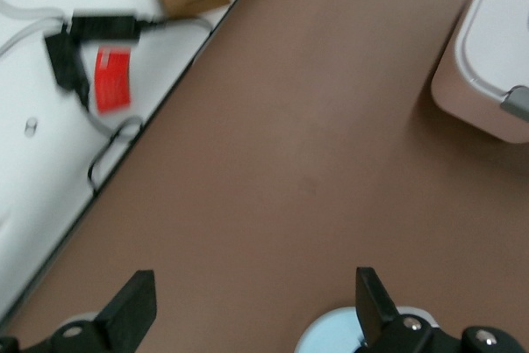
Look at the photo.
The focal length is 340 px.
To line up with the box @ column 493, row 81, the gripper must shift right.
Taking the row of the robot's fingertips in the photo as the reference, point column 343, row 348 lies below it.
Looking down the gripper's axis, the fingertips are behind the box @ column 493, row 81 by 28.5 cm.
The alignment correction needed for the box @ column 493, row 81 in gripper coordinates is 28.7 cm to the right and 12.2 cm up.
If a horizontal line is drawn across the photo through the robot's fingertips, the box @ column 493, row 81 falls above it.
